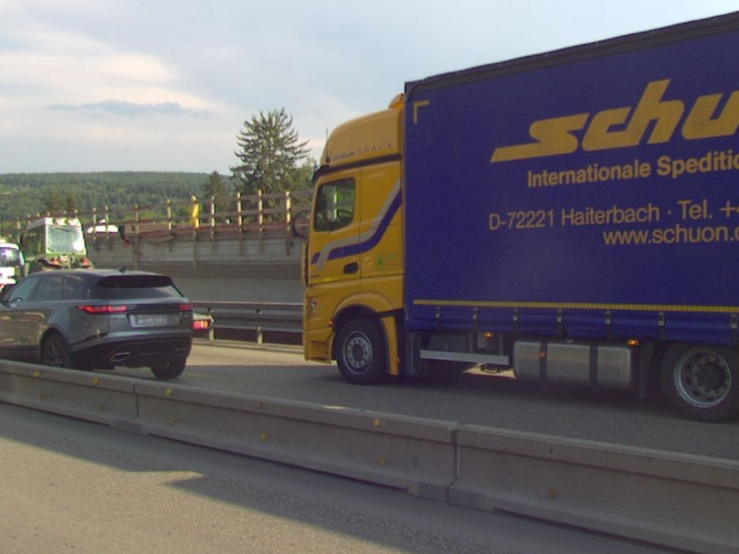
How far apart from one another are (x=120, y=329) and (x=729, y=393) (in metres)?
7.36

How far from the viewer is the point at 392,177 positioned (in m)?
10.9

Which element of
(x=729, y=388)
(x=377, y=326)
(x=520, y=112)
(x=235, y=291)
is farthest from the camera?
(x=235, y=291)

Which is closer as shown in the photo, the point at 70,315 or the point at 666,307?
the point at 666,307

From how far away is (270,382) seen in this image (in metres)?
12.1

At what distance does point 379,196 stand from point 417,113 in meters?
1.22

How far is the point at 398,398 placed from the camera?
10.4 metres

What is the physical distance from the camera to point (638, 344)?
8424 mm

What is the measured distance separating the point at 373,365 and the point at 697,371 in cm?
445

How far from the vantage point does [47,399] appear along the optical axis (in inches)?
368

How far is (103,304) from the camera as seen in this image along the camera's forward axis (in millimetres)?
10732

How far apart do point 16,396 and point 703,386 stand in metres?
7.96

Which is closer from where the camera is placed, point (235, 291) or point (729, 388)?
point (729, 388)

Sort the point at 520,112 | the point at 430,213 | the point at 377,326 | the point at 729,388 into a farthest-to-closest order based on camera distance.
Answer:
the point at 377,326
the point at 430,213
the point at 520,112
the point at 729,388

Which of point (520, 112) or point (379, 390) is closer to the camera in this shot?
point (520, 112)

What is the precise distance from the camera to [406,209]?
1072 centimetres

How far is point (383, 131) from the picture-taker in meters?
11.0

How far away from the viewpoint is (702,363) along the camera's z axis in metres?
8.12

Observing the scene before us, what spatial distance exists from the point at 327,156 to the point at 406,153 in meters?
1.51

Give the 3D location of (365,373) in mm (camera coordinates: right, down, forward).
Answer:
(-54, 1312, 11276)

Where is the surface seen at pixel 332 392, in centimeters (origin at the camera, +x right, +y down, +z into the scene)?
(-48, 150, 1075)

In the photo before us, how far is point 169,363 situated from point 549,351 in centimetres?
523

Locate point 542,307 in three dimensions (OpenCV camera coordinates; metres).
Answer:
(2.01, 0.34, 9.15)
